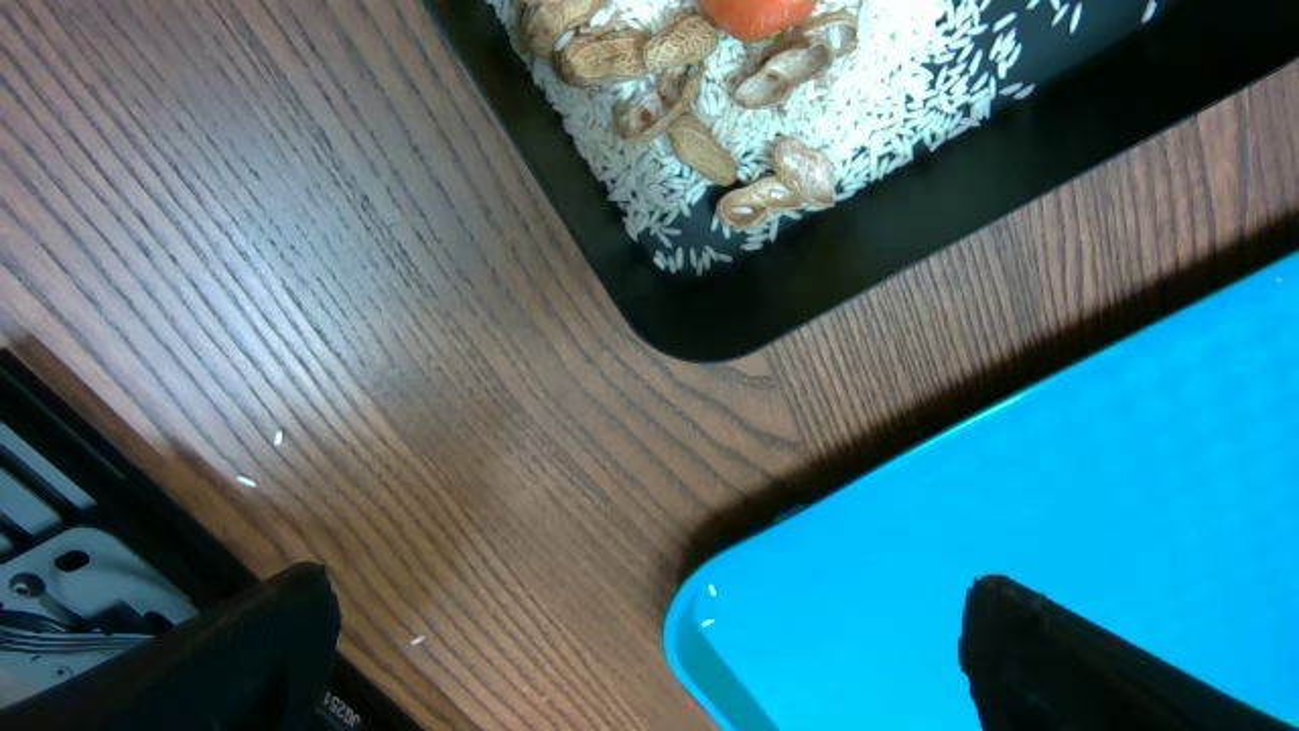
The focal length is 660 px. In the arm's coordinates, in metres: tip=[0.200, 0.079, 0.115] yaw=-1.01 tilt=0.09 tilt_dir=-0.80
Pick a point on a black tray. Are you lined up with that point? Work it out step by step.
Black tray: pixel (1125, 82)
Where the gripper would land: (615, 309)
Offset right in the image ≈ 0.133 m
Offset up in the image ≈ 0.067 m
Image right, in the arm's axes = (cos(yaw), sin(yaw)) = (cos(-1.01), sin(-1.01)) = (0.532, -0.847)
Image up, in the arm's axes = (-sin(yaw), cos(yaw)) = (0.847, 0.532)
Move = offset right × image right + offset up × image up = 0.133 × (0.532, -0.847) + 0.067 × (0.847, 0.532) = (0.128, -0.077) m
Target = tip + move = (0.200, 0.079) + (0.128, -0.077) = (0.328, 0.002) m
Distance to move = √(0.128² + (-0.077)²) = 0.149 m
Lined up (within 0.02 m)? 0.149 ≥ 0.02, so no
